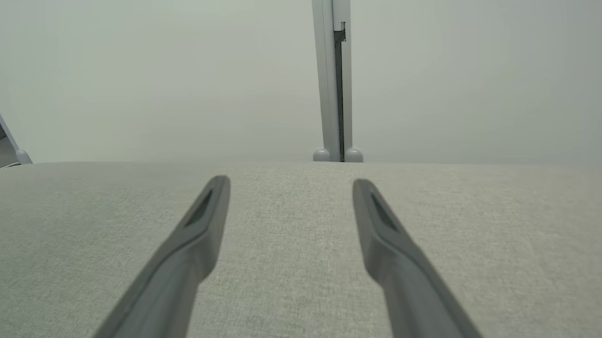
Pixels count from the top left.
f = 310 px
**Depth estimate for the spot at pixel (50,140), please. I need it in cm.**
Approximately 88.5 cm.

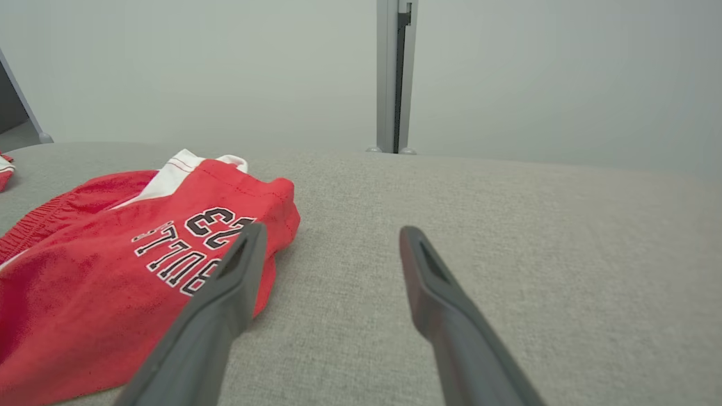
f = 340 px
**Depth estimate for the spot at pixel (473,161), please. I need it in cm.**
Approximately 39.0 cm.

